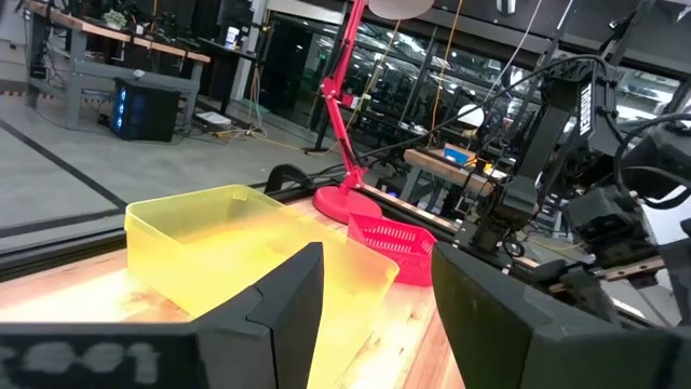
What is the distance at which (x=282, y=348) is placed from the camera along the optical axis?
63 millimetres

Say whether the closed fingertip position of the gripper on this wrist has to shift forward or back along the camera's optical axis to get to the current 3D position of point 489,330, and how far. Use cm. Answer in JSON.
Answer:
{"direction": "back", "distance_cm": 3.8}

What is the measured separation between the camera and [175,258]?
1.019 ft

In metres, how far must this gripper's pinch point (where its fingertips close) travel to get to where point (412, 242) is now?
0.521

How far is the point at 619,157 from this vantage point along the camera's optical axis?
1.336ft

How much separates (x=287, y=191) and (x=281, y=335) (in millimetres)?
636

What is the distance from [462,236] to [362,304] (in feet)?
1.251

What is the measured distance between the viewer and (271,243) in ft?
1.565

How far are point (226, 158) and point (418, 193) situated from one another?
6.115 feet

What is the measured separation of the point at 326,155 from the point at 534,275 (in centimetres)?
356.1

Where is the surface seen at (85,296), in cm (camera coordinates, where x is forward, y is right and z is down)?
(30.4, -23.0, 8.6)

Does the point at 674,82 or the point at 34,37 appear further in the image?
the point at 674,82

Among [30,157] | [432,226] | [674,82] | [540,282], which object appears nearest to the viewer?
[540,282]

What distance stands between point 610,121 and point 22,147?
2886 mm

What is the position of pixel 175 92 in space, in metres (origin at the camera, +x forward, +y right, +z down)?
(2.953, -1.466, -0.901)

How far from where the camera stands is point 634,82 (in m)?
3.135

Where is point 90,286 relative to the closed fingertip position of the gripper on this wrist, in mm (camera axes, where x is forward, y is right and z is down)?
(206, -245, 62)

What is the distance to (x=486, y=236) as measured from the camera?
708 millimetres

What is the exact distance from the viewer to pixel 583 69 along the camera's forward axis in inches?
22.47

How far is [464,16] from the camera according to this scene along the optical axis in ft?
11.494

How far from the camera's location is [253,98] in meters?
4.367

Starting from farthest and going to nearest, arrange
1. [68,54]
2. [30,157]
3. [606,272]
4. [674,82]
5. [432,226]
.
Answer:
[674,82] → [68,54] → [30,157] → [432,226] → [606,272]

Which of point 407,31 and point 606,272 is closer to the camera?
point 606,272

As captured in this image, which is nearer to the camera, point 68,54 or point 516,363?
point 516,363

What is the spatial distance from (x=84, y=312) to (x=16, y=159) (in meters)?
2.387

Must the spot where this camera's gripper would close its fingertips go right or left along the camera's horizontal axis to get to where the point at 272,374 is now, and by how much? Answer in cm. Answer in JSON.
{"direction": "left", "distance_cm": 2.3}

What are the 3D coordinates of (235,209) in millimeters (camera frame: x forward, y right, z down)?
(479, -154, 15)
